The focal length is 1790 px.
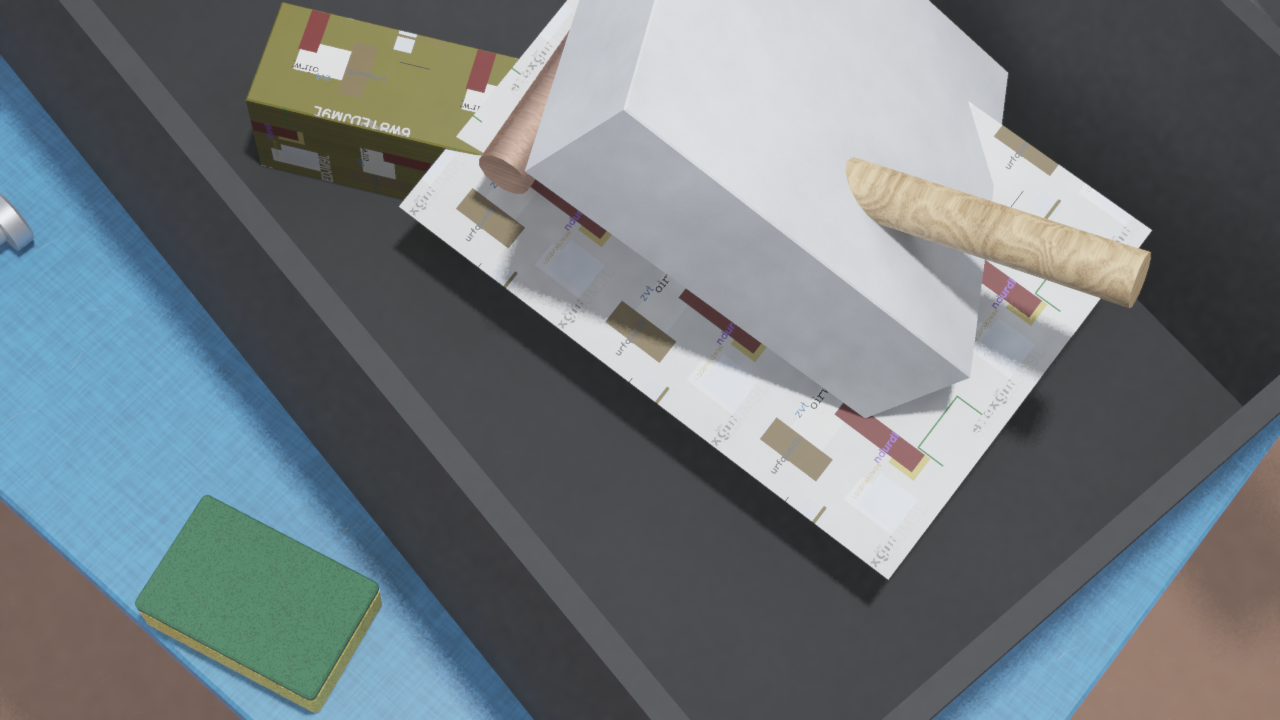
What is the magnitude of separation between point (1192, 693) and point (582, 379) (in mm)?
1016

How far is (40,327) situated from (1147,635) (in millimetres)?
1175

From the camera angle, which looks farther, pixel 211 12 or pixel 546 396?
pixel 211 12

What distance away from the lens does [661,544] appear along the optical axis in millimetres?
879

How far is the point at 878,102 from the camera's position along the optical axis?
0.82 meters

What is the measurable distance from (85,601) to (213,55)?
0.84 meters

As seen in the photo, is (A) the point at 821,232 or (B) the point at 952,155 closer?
(A) the point at 821,232

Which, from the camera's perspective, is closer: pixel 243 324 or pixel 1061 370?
pixel 243 324

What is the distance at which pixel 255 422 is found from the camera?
35.04 inches

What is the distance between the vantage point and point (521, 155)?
0.82 metres

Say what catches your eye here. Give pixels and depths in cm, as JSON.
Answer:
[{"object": "sponge", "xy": [260, 603], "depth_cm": 82.1}]

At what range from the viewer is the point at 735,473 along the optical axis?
0.90 m

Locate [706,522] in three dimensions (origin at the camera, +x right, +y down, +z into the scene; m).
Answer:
(0.033, 0.081, 0.885)

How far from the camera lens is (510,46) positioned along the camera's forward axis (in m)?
0.98

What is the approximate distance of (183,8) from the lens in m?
0.98

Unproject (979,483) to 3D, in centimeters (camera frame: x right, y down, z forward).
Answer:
(17.2, 6.3, 90.5)

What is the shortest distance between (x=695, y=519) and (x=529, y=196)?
0.18 m

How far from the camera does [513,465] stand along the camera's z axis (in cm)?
88.9
